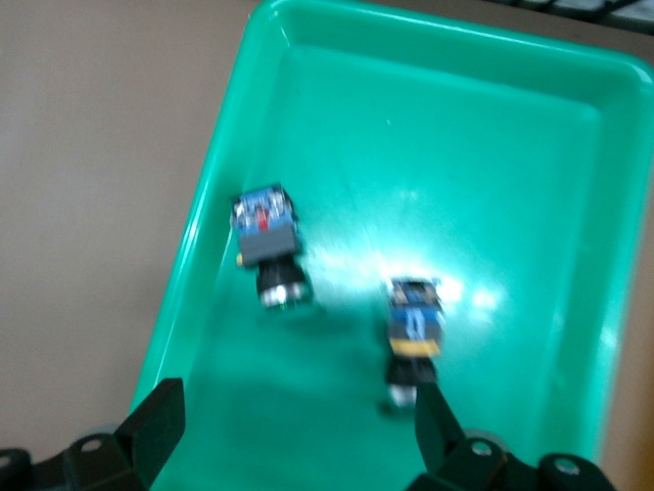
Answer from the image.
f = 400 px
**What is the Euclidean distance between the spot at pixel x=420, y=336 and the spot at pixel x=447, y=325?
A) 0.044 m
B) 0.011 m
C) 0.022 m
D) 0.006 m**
A)

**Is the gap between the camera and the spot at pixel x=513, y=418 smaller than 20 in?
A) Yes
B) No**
A)

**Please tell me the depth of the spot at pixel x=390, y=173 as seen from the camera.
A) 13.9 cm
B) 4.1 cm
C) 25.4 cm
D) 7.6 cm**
C)

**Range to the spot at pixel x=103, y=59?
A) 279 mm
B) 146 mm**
A)

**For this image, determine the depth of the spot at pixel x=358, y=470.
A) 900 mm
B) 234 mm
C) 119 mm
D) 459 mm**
B)

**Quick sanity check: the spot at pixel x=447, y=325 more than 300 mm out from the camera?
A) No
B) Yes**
A)

